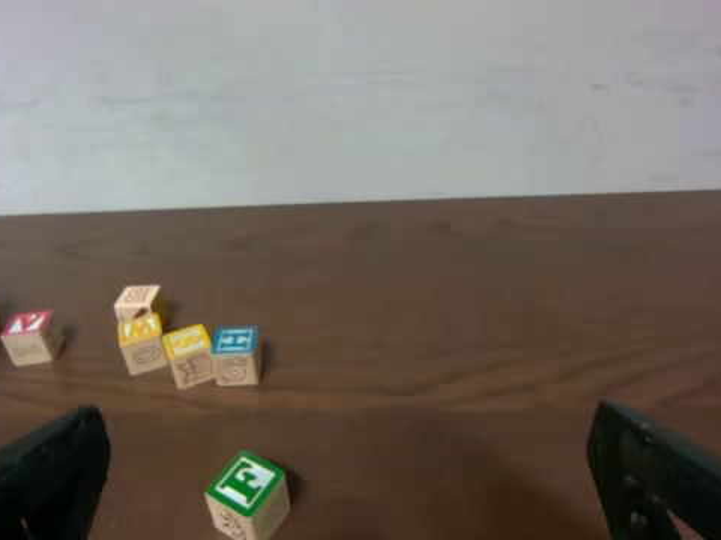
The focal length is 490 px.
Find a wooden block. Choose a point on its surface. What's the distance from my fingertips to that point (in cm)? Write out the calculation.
Where the fingertips would meet: at (337, 447), depth: about 9.5 cm
Wooden block: at (140, 330), depth: about 35.8 cm
Forward = object depth - fingertip depth = 35.8 - 9.5 = 26.3 cm
Right of the fingertips: about -14.5 cm
Down from the fingertips: about 1.1 cm
Straight-line distance = sqrt(forward^2 + right^2 + down^2) = sqrt(26.3^2 + (-14.5)^2 + 1.1^2) = 30.1 cm
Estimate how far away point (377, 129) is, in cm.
55.8
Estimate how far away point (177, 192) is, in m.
0.607
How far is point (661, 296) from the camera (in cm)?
40.7
